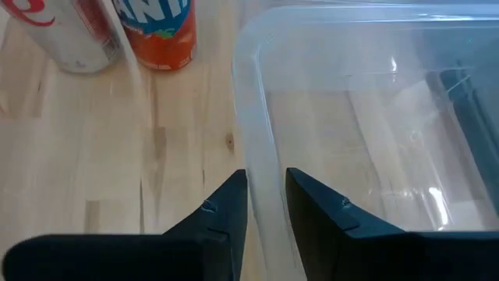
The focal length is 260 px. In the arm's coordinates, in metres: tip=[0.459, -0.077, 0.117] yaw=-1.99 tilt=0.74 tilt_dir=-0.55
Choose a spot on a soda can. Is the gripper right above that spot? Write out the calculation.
Soda can: pixel (66, 24)
Spot straight below the gripper: (272, 182)
Gap right in the image ≈ -0.143 m
Gap up in the image ≈ 0.127 m
Image right, in the arm's axes = (cos(yaw), sin(yaw)) = (cos(-1.99), sin(-1.99)) = (-0.407, -0.913)
Image up, in the arm's axes = (-sin(yaw), cos(yaw)) = (0.913, -0.407)
Move = gap right × image right + gap up × image up = -0.143 × (-0.407, -0.913) + 0.127 × (0.913, -0.407) = (0.174, 0.079) m
Goal = tip + move = (0.459, -0.077) + (0.174, 0.079) = (0.633, 0.002) m
Length of the move = √(0.174² + 0.079²) = 0.191 m
Lined up (within 0.02 m)? 0.191 ≥ 0.02, so no
